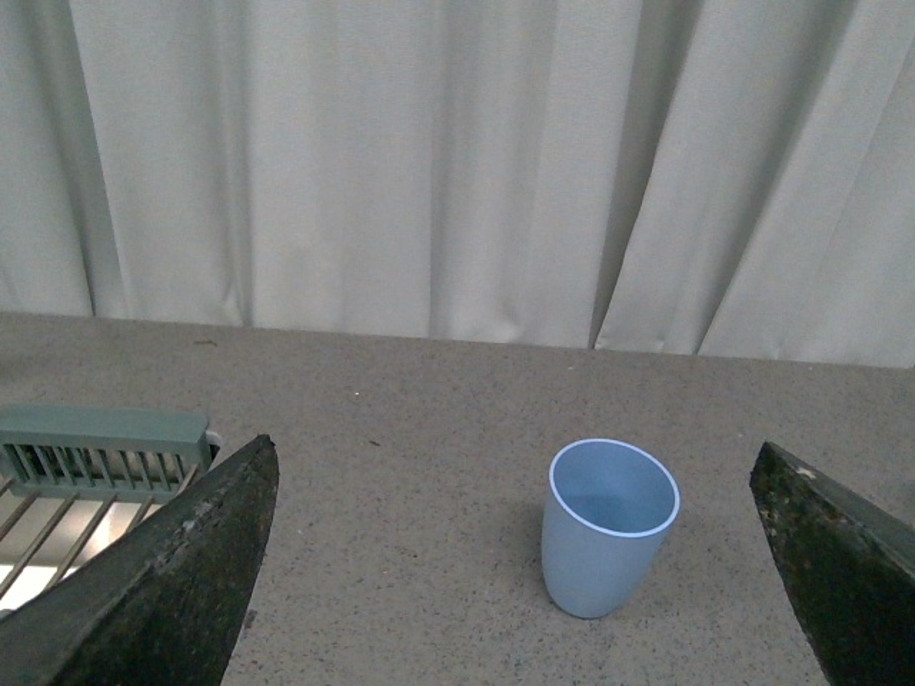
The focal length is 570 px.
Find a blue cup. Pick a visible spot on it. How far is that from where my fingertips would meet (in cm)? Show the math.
Where the fingertips would meet: at (515, 454), depth ≈ 10.2 cm
Blue cup: at (611, 508), depth ≈ 39.7 cm
Forward = object depth - fingertip depth = 39.7 - 10.2 = 29.5 cm
Right of the fingertips ≈ 9.7 cm
Down from the fingertips ≈ 9.1 cm
Distance = √(forward² + right² + down²) = √(29.5² + 9.7² + 9.1²) = 32.4 cm
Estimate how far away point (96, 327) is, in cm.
64.2
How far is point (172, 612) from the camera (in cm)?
7.0
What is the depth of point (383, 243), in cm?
61.0
